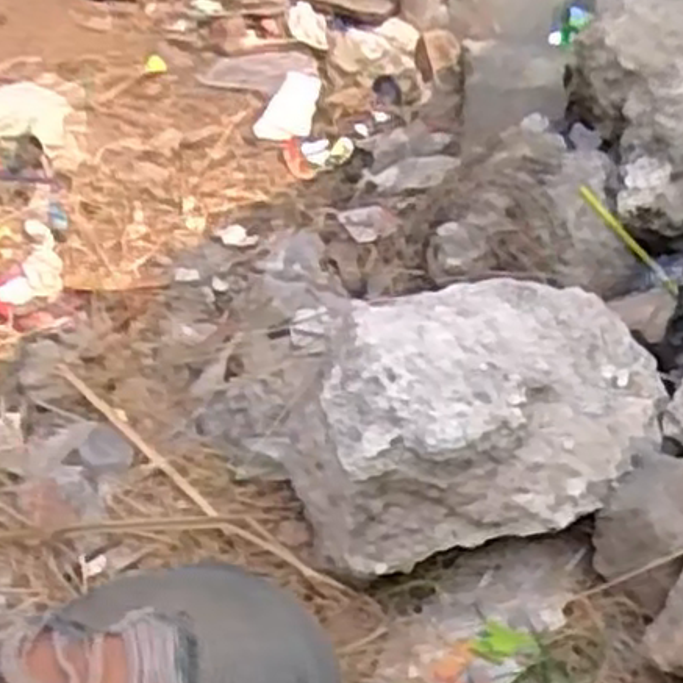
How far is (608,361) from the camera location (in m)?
1.034

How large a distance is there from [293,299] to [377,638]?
453 mm

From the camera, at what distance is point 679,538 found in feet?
2.838

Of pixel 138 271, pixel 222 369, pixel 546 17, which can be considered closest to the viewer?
pixel 222 369

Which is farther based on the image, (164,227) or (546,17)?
(546,17)

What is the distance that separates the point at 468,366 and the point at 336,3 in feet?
3.144

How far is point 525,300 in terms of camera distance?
1042mm

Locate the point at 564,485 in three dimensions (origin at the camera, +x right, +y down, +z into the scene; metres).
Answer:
(0.195, 0.125, 0.924)

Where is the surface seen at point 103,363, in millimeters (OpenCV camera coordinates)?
(-250, 27, 1191)

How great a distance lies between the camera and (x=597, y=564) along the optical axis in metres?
0.949

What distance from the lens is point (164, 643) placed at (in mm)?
383

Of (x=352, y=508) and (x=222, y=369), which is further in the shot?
(x=222, y=369)

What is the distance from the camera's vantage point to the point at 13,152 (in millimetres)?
1430

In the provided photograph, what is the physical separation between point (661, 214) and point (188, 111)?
68.8cm

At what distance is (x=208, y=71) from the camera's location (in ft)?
5.261

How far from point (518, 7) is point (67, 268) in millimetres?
756

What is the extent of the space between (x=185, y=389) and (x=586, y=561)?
1.491ft

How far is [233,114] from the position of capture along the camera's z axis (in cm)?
153.1

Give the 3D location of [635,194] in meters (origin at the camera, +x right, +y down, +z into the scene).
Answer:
(0.320, -0.158, 1.182)

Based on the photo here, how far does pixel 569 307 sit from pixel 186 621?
0.742m

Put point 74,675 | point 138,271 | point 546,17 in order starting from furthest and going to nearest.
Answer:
point 546,17, point 138,271, point 74,675

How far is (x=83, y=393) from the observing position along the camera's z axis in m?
1.146
